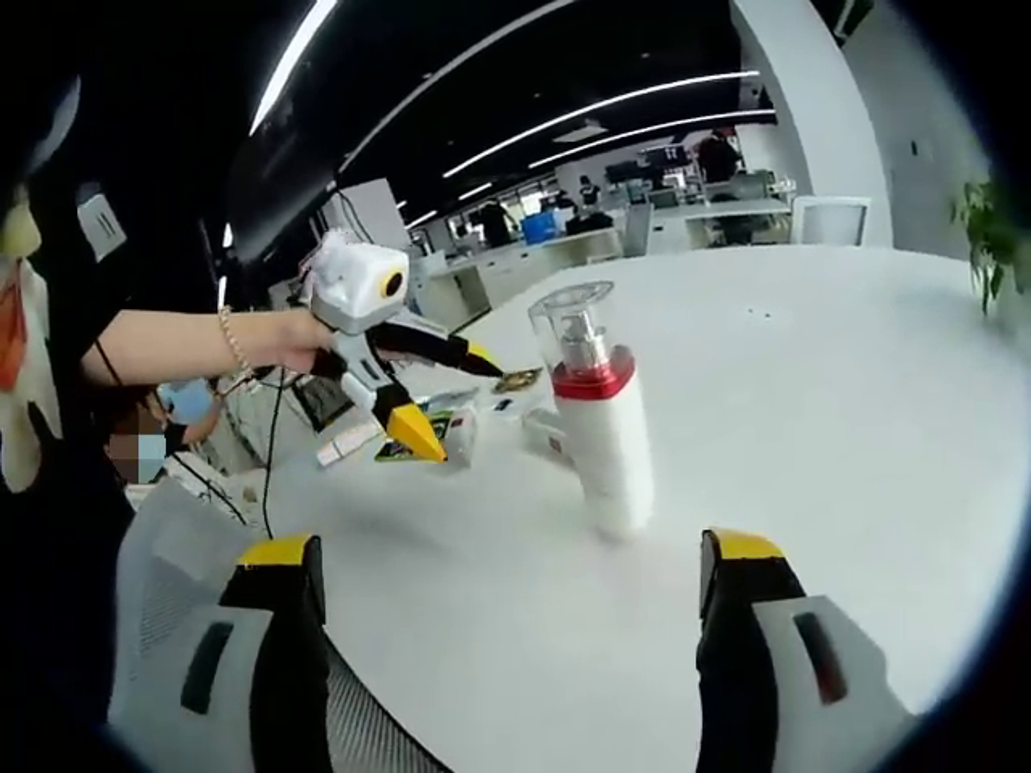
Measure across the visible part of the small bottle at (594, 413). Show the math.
True size ≈ 4.3 cm
Edges: (562, 423), (641, 400)
Apparent size = √((641 − 562)² + (423 − 400)²) = 82 px
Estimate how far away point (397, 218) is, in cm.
447.6
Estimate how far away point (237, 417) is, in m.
1.435
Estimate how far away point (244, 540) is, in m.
0.294
